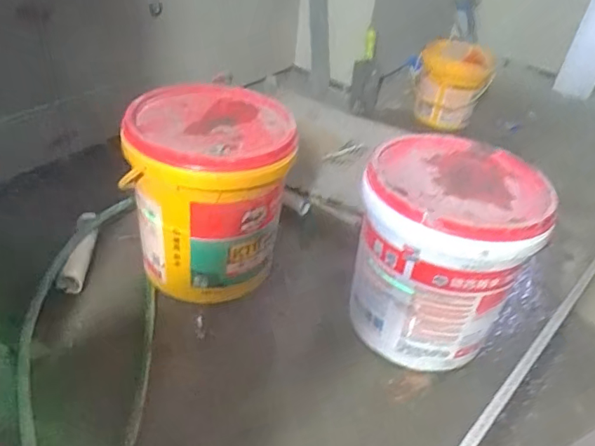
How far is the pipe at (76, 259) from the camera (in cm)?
104.4
